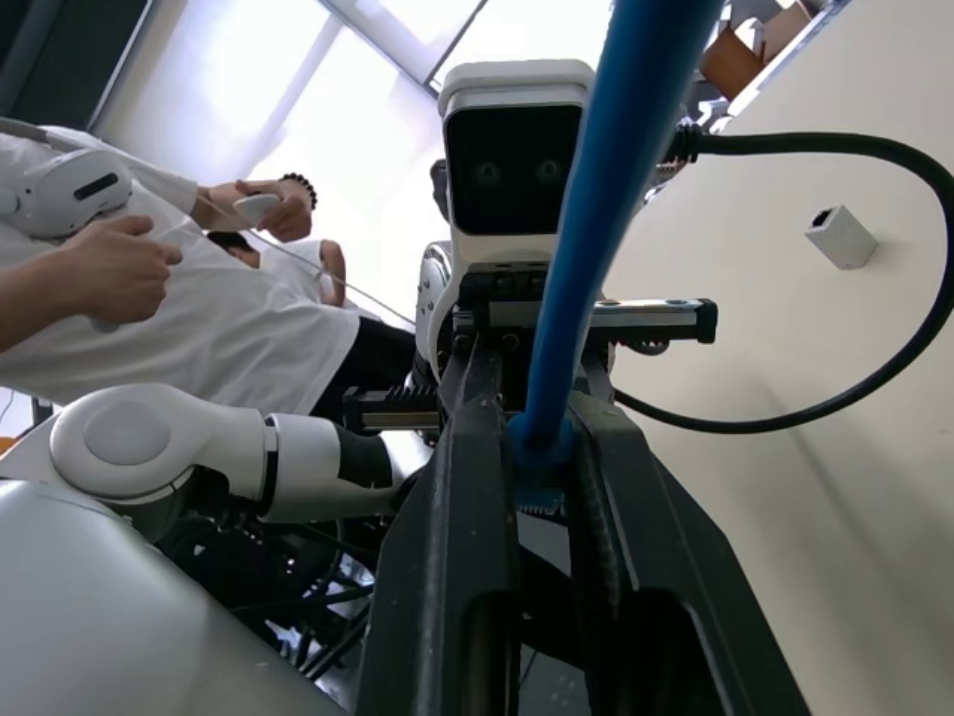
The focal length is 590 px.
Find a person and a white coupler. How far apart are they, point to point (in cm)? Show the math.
Person: pixel (148, 299), depth ≈ 69.0 cm
White coupler: pixel (844, 234), depth ≈ 33.6 cm
Difference in the image plane ≈ 59.8 cm
Depth difference = 69.0 − 33.6 = 35.4 cm
Distance = √(difference in the image plane² + depth difference²) = √(59.8² + 35.4²) = 69.5 cm
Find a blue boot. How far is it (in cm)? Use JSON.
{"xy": [537, 449], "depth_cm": 8.2}
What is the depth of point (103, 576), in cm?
24.2
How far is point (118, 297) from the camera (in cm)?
67.0
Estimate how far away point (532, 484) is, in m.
0.083
